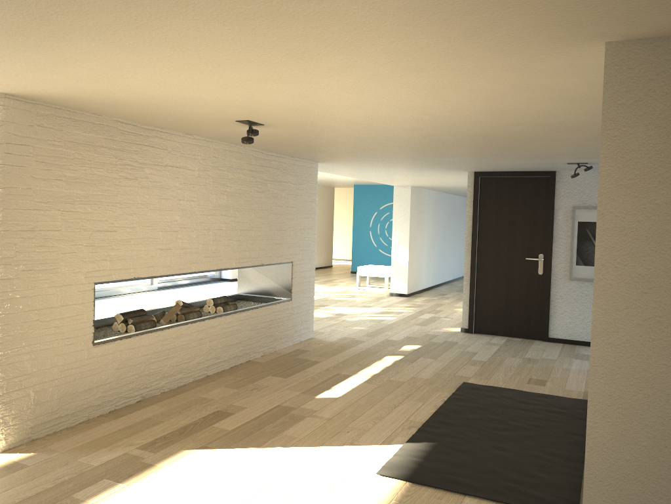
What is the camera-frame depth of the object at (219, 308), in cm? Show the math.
Edge pixels: (210, 310), (229, 306)
Physical size across the view: about 18.7 cm
Apparent size = sqrt((229 - 210)^2 + (310 - 306)^2) = 19 px
Focal length: about 580 px
Distance from the camera = focal length * physical size / apparent size = 580 * 18.7 / 19 = 570.8 cm
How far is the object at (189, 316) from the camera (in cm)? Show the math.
Edge pixels: (177, 317), (202, 312)
Physical size across the view: about 22.1 cm
Apparent size = sqrt((202 - 177)^2 + (317 - 312)^2) = 25 px
Distance from the camera = focal length * physical size / apparent size = 580 * 22.1 / 25 = 512.7 cm
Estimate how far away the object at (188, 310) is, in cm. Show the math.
Edge pixels: (177, 312), (201, 311)
Physical size across the view: about 20.3 cm
Apparent size = sqrt((201 - 177)^2 + (312 - 311)^2) = 24 px
Distance from the camera = focal length * physical size / apparent size = 580 * 20.3 / 24 = 490.6 cm
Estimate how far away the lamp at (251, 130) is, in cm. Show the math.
Edge pixels: (242, 143), (263, 125)
Physical size across the view: about 18.9 cm
Apparent size = sqrt((263 - 242)^2 + (143 - 125)^2) = 28 px
Distance from the camera = focal length * physical size / apparent size = 580 * 18.9 / 28 = 391.5 cm
